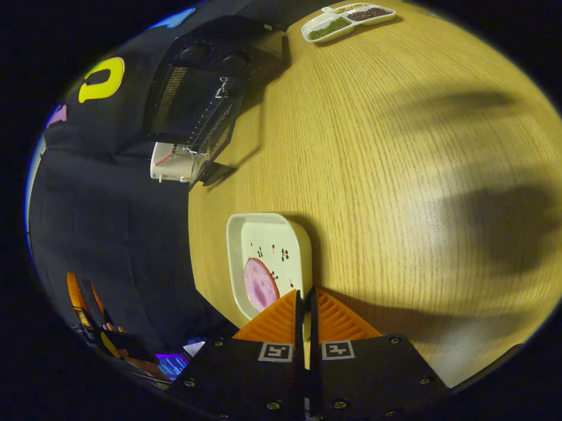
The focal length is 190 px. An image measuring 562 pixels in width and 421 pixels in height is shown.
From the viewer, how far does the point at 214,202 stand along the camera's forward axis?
0.380 metres

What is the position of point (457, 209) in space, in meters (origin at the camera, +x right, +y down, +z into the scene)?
(0.094, -0.002, 0.067)

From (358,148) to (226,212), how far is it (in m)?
0.252

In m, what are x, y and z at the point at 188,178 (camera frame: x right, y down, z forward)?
(-0.314, -0.122, 0.574)

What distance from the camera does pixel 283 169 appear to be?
0.637 feet

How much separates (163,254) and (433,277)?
128.9 cm

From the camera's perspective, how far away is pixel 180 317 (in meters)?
0.917

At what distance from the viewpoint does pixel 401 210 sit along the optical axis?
0.318 feet

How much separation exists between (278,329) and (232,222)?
0.539 ft

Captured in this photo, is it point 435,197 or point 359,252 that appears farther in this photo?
point 359,252

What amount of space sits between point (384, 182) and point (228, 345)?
140 millimetres

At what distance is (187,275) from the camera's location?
3.488 ft

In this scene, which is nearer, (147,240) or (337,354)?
(337,354)

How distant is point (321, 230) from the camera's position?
0.148m

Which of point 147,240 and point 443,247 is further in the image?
point 147,240

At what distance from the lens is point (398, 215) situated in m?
0.098

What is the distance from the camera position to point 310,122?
164 millimetres

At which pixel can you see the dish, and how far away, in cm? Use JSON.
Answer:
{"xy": [269, 260], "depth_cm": 19.0}
